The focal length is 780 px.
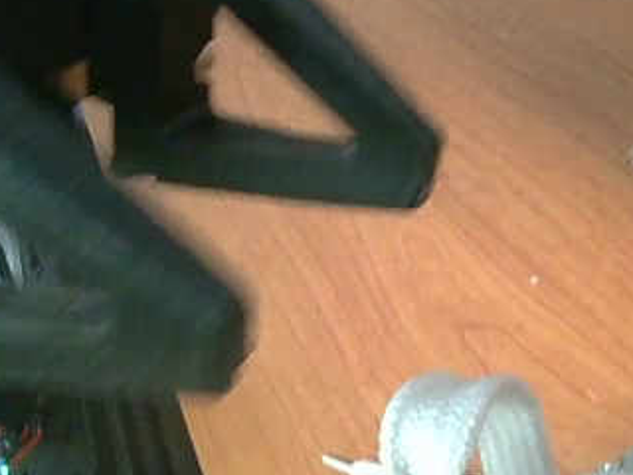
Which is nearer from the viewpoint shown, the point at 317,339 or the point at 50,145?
the point at 50,145

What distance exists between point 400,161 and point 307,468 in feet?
0.592

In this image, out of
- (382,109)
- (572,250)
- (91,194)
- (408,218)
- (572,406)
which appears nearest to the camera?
(91,194)

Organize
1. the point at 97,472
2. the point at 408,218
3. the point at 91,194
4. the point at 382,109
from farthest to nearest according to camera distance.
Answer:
1. the point at 97,472
2. the point at 408,218
3. the point at 382,109
4. the point at 91,194

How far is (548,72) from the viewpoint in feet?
0.906

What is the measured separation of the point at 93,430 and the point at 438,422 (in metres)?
0.334

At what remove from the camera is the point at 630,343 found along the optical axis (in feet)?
0.686

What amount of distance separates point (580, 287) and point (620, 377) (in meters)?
0.032

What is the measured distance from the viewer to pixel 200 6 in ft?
0.493

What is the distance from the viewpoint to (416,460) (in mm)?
83

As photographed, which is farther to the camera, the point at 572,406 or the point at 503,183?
the point at 503,183

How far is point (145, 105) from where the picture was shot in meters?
0.159

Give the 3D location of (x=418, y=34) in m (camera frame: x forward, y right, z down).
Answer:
(0.343, 0.046, -0.090)

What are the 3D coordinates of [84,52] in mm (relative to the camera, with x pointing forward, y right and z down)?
(160, -45, -36)

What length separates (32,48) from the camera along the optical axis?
14.7 cm

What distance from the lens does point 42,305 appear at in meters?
0.103

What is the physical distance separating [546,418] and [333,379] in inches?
3.73

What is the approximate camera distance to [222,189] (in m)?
0.158

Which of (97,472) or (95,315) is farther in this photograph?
(97,472)

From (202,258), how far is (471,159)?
0.213 m

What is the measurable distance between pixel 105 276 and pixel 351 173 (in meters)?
0.061

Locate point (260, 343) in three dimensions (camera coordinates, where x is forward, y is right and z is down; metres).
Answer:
(0.333, -0.023, 0.045)

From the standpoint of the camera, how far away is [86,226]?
0.278 ft
